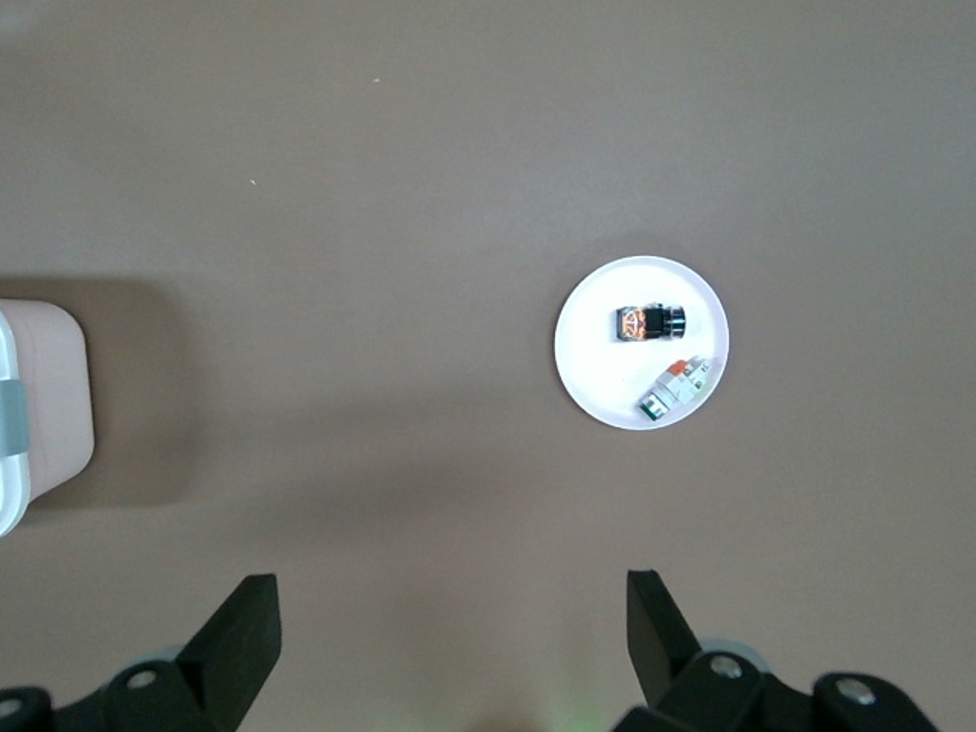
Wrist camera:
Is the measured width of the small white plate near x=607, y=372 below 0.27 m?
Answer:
yes
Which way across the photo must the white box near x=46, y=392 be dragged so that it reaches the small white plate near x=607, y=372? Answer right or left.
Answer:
right
